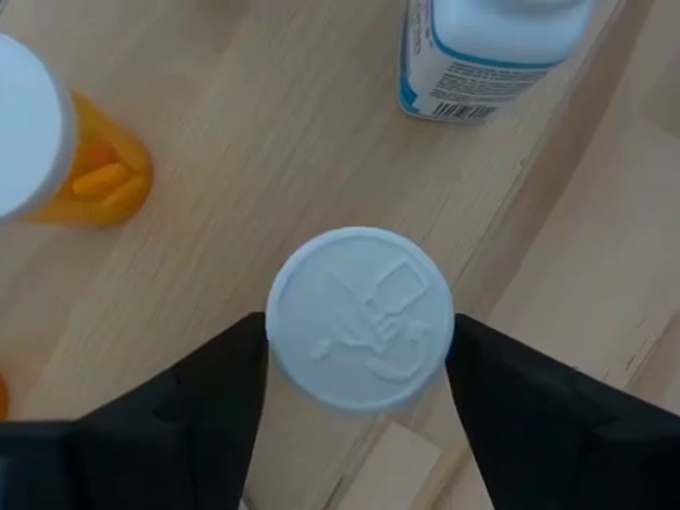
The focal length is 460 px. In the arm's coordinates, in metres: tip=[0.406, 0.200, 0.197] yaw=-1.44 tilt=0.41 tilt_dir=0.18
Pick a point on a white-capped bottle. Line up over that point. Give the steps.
White-capped bottle: pixel (360, 319)
Where the gripper would land: (365, 339)
Error right in the image ≈ -0.002 m
Error up in the image ≈ 0.006 m
Image right, in the arm's axes = (cos(yaw), sin(yaw)) = (cos(-1.44), sin(-1.44)) = (0.130, -0.991)
Image up, in the arm's axes = (-sin(yaw), cos(yaw)) = (0.991, 0.130)
Move = error right * image right + error up * image up = -0.002 * (0.130, -0.991) + 0.006 * (0.991, 0.130) = (0.006, 0.003) m
Goal = tip + move = (0.406, 0.200) + (0.006, 0.003) = (0.412, 0.203) m
Length of the move = sqrt(0.006^2 + 0.003^2) = 0.007 m
Lined up before moving (within 0.02 m)? 0.007 < 0.02, so yes
